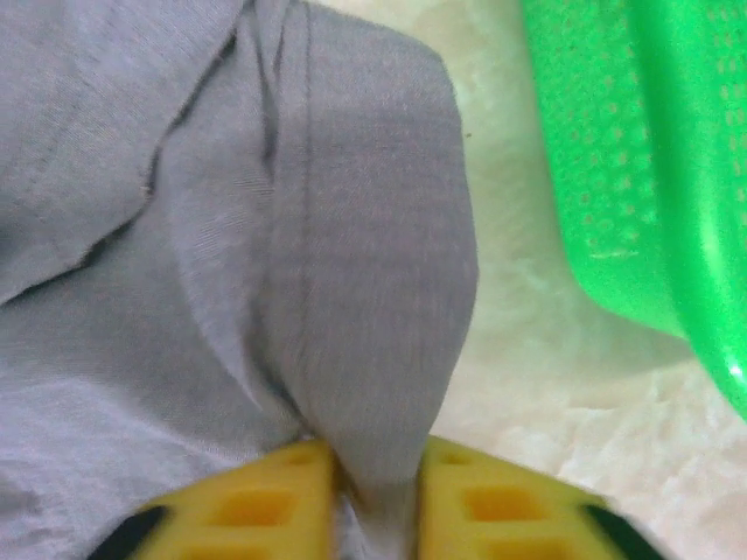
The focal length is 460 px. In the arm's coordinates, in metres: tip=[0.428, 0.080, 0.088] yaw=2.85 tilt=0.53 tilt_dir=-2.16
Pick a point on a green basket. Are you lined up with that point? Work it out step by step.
Green basket: at (642, 78)
Going straight down, the gripper lands at: (376, 458)
Offset right in the picture: about 0.068 m
Offset up in the picture: about 0.087 m
Picture right, in the arm's axes = (cos(yaw), sin(yaw)) = (cos(2.85), sin(2.85)) = (-0.958, 0.287)
Picture up, in the arm's axes = (-sin(yaw), cos(yaw)) = (-0.287, -0.958)
Move = offset right * picture right + offset up * picture up = 0.068 * (-0.958, 0.287) + 0.087 * (-0.287, -0.958) = (-0.090, -0.064) m
New position = tip + move = (0.428, 0.080) + (-0.090, -0.064) = (0.338, 0.016) m
Length of the move = sqrt((-0.090)^2 + (-0.064)^2) = 0.110 m
Lined up (within 0.02 m)? 0.110 >= 0.02, so no
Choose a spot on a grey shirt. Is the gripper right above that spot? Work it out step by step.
Grey shirt: at (239, 261)
Going straight down, the gripper lands at: (376, 458)
Offset right in the picture: about -0.032 m
Offset up in the picture: about 0.044 m
Picture right, in the arm's axes = (cos(yaw), sin(yaw)) = (cos(2.85), sin(2.85)) = (-0.958, 0.287)
Picture up, in the arm's axes = (-sin(yaw), cos(yaw)) = (-0.287, -0.958)
Move = offset right * picture right + offset up * picture up = -0.032 * (-0.958, 0.287) + 0.044 * (-0.287, -0.958) = (0.018, -0.051) m
New position = tip + move = (0.428, 0.080) + (0.018, -0.051) = (0.446, 0.029) m
Length of the move = sqrt(0.018^2 + (-0.051)^2) = 0.054 m
Lined up (within 0.02 m)? 0.054 >= 0.02, so no
